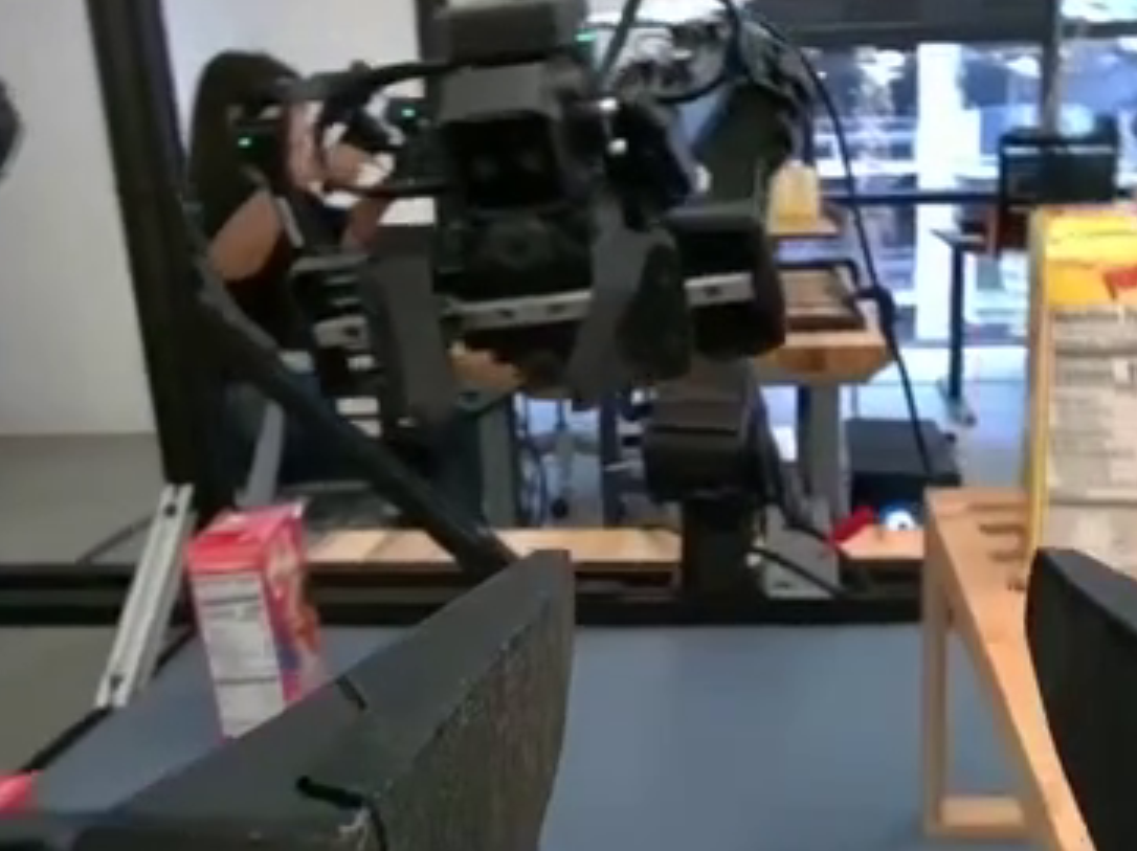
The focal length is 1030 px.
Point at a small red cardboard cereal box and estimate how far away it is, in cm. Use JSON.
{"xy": [249, 560], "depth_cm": 55.3}
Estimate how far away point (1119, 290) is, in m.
0.316
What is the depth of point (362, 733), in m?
0.067
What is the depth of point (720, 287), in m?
0.394
